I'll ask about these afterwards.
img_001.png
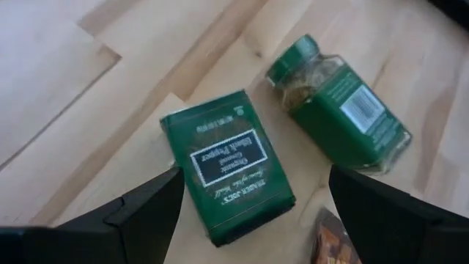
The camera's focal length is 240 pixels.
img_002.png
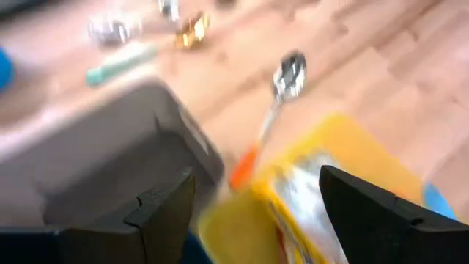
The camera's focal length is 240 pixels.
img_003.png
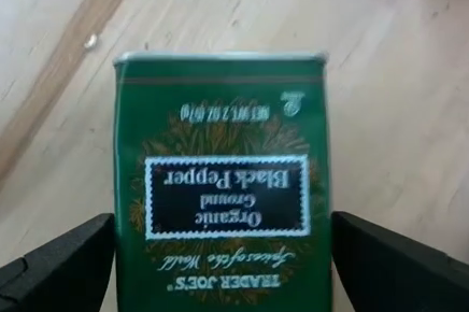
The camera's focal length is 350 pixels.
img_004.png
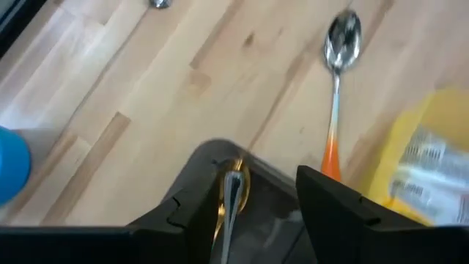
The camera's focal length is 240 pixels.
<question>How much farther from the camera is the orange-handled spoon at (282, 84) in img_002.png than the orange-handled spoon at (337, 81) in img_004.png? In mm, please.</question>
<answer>47 mm</answer>
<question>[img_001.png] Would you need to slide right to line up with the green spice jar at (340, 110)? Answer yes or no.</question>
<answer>yes</answer>
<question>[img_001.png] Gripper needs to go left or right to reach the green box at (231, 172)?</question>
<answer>left</answer>
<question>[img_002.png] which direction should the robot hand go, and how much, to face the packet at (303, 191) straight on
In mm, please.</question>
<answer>right by 51 mm and down by 68 mm</answer>
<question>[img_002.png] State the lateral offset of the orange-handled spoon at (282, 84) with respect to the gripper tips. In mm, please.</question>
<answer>right by 52 mm</answer>
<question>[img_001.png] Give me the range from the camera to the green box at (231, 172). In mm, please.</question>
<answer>141 mm</answer>
